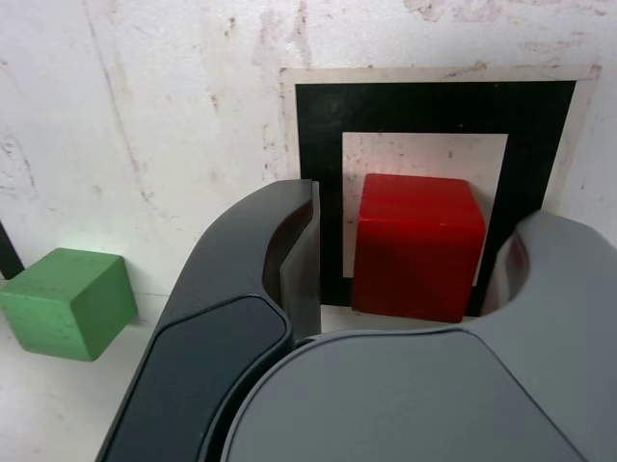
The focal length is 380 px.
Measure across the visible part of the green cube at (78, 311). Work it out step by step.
Actual size ~ 5.9 cm
Edges: (42, 257), (104, 350)
Size in pixels = sqrt((104 - 42)**2 + (350 - 257)**2) = 112 px
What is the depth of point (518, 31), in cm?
11.9
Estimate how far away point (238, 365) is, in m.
0.064
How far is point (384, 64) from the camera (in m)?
0.131
